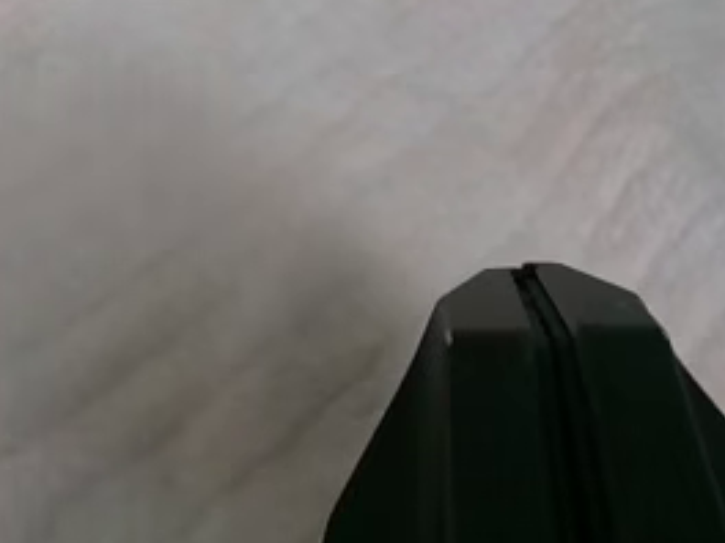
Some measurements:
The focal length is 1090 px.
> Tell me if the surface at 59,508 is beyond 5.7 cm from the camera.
Yes.
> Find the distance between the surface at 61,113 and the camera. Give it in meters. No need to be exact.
0.17 m.
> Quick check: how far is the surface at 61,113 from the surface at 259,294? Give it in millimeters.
46 mm.
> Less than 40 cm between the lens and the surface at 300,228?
Yes.
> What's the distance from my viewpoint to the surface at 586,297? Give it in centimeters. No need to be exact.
8 cm.
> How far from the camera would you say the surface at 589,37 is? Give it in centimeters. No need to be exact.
20 cm.
